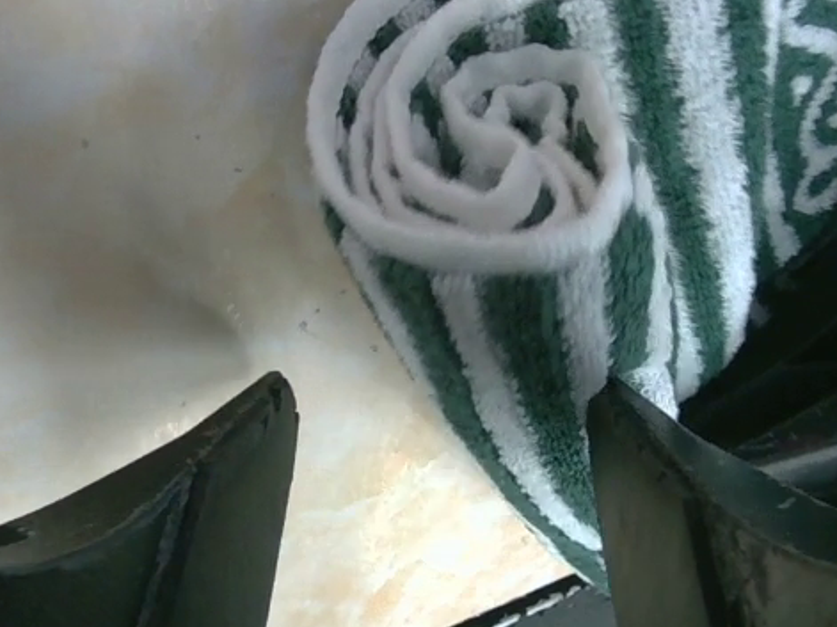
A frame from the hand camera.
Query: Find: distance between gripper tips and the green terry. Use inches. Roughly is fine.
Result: approximately 3in
